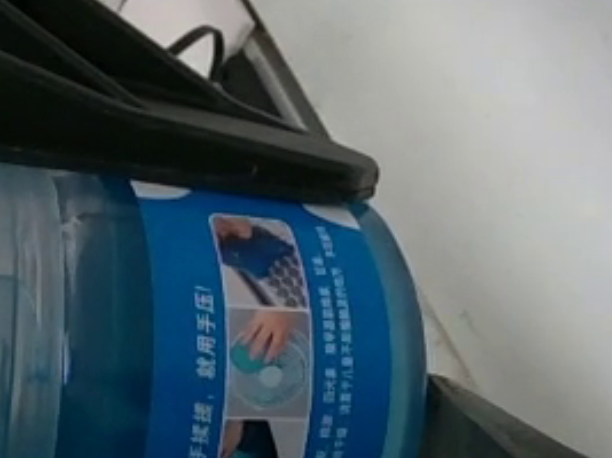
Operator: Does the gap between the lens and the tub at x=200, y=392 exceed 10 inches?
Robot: no
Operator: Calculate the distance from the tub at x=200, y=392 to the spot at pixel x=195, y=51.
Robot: It comes to 531 millimetres.
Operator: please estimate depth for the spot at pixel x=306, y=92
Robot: Roughly 515 millimetres.
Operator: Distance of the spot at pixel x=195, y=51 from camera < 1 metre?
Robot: yes
